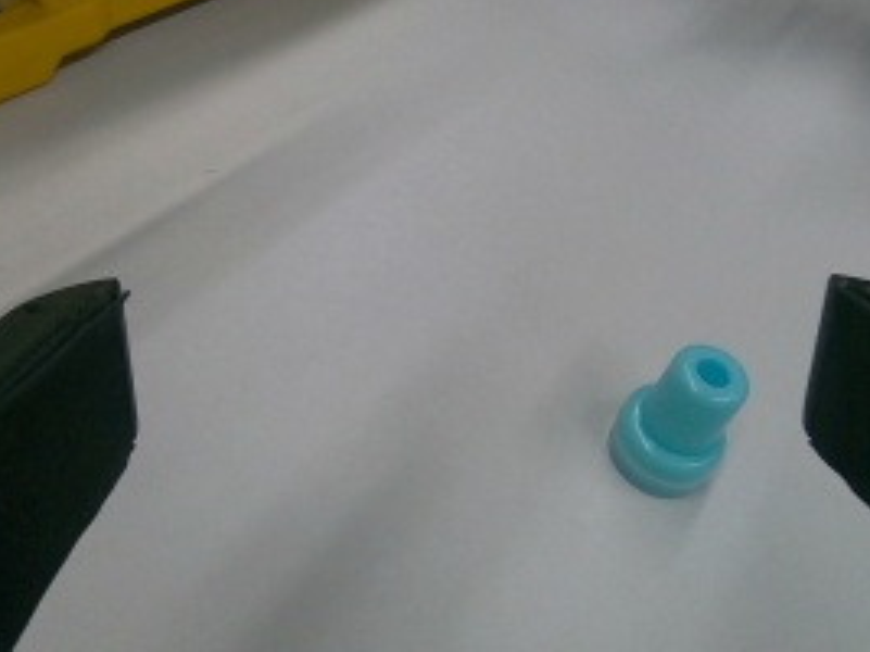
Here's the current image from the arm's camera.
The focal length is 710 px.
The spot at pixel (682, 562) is 0 centimeters above the table.
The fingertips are 8 centimeters off the table.
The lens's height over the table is 16 centimeters.
